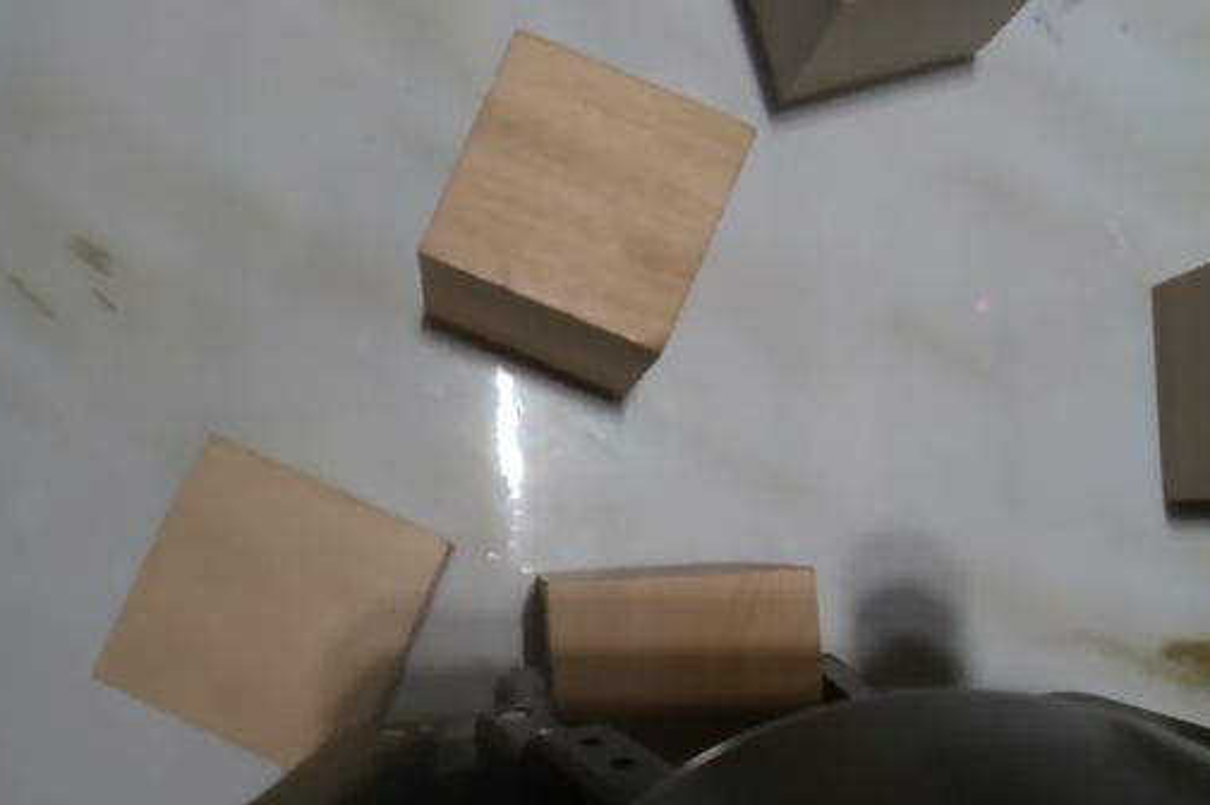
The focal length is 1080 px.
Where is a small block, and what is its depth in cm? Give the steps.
Location: (1199, 295)
Opposite edges: (1195, 271), (1195, 501)
Span in the image = 501 - 271 = 230 px
Physical span ≈ 5.0 cm
Distance from the camera = focal length * physical span / span in the image = 1080 * 5.0 / 230 = 23.5 cm
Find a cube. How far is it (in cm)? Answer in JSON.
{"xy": [837, 44], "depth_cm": 22.9}
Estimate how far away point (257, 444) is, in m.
0.248
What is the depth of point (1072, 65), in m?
0.259
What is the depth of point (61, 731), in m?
0.240
